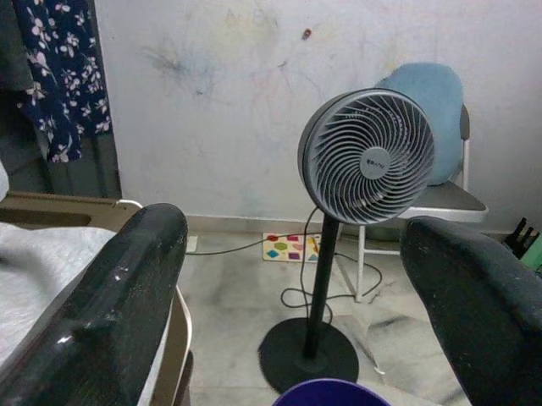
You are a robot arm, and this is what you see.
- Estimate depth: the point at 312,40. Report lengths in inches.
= 49.2
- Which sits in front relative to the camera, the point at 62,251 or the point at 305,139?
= point at 62,251
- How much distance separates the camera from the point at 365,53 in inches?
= 50.3
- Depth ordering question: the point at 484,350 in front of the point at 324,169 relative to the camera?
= yep
